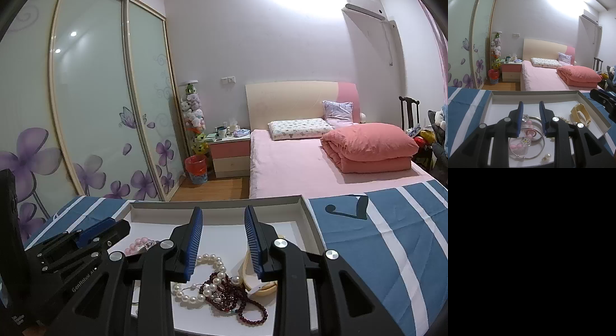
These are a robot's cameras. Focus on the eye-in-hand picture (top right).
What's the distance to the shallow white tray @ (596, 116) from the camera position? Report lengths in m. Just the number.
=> 0.195
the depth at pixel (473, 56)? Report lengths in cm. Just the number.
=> 110.5
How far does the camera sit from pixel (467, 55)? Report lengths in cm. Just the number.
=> 94.8
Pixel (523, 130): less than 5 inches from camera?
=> nope
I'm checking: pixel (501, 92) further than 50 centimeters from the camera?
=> nope
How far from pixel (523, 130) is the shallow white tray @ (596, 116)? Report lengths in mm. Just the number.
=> 234
